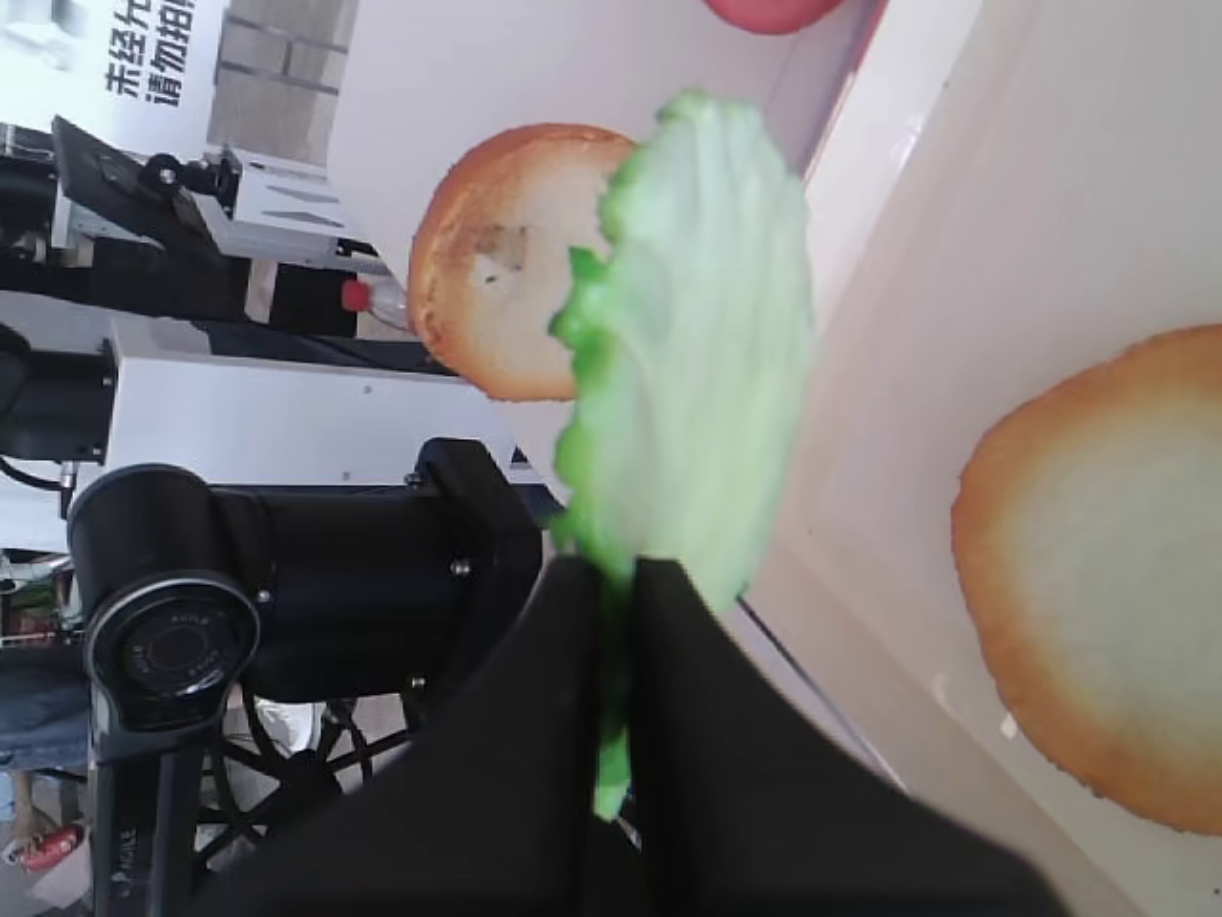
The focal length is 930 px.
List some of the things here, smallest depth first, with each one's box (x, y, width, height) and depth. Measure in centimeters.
1. round bread bun: [953, 325, 269, 508]; 19.7 cm
2. white tray: [752, 0, 470, 917]; 22.1 cm
3. round bread bun: [409, 124, 225, 277]; 28.3 cm
4. white tray: [328, 0, 550, 497]; 52.3 cm
5. red round object: [342, 279, 30, 34]; 104.0 cm
6. white paper sign: [0, 0, 225, 157]; 252.6 cm

